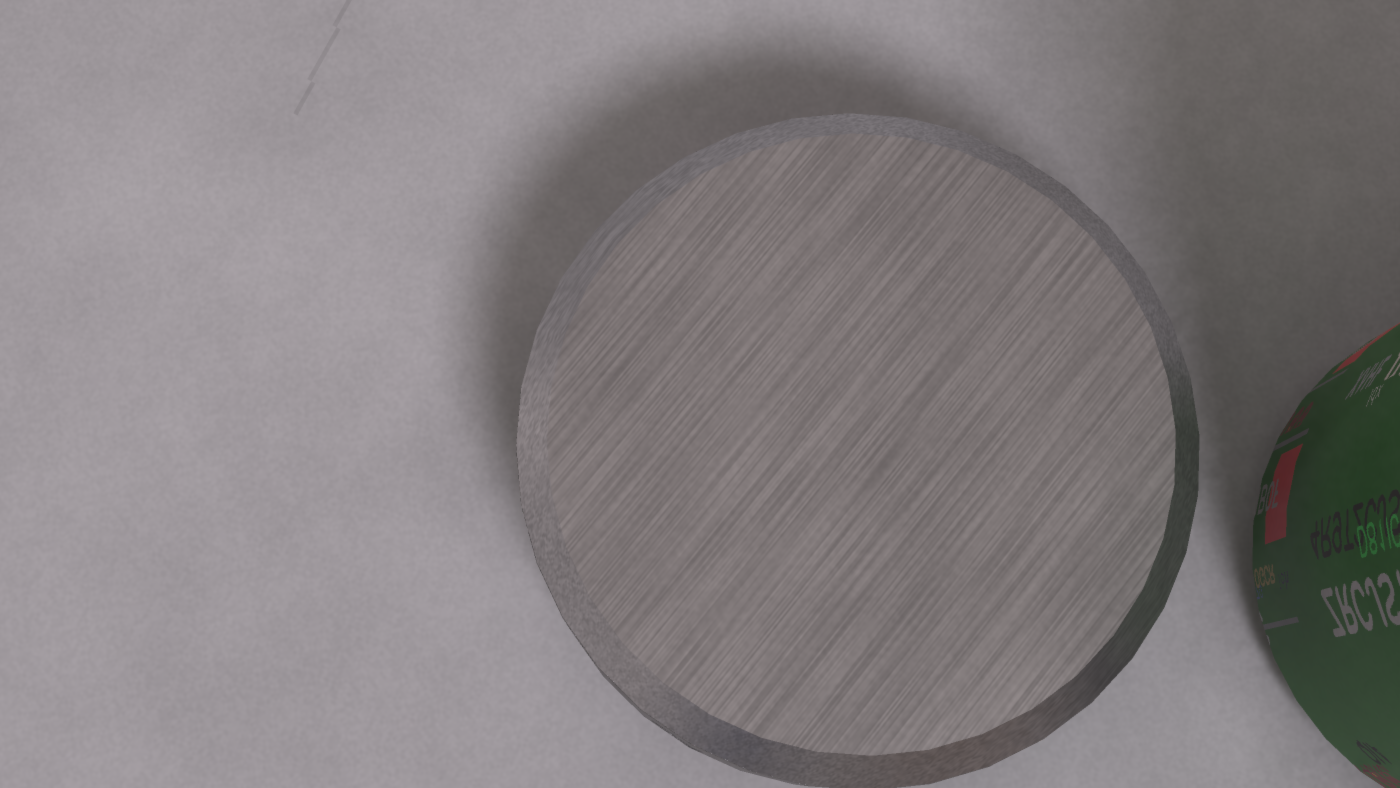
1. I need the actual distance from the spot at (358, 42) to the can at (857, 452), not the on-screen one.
10.1 centimeters
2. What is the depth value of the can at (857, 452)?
24.2 centimeters
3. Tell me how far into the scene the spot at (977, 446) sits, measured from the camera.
24.3 centimeters
